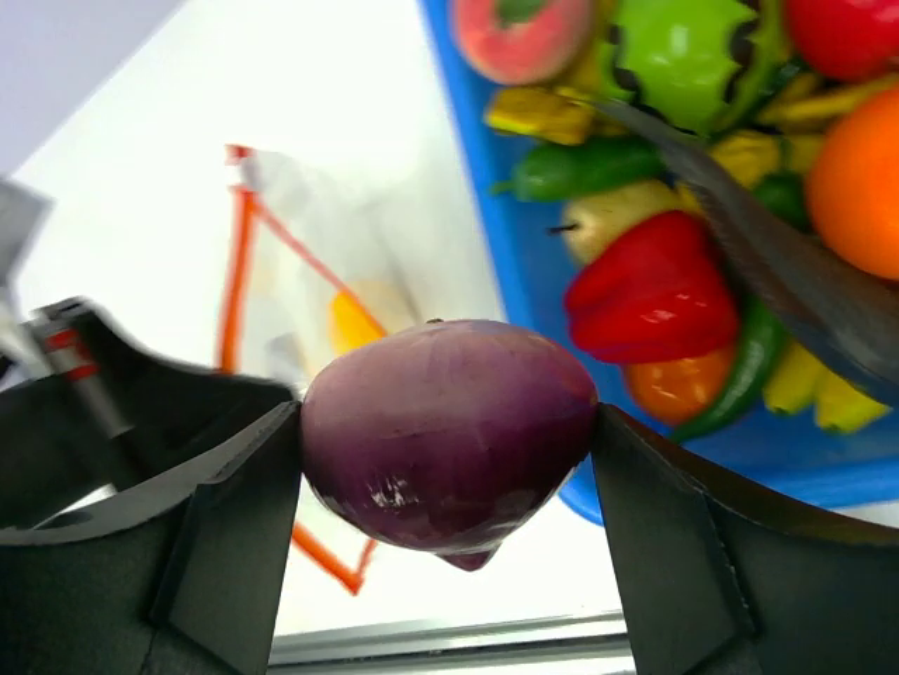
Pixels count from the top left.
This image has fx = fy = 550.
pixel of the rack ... Not visible.
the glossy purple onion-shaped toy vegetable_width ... 2 inches.
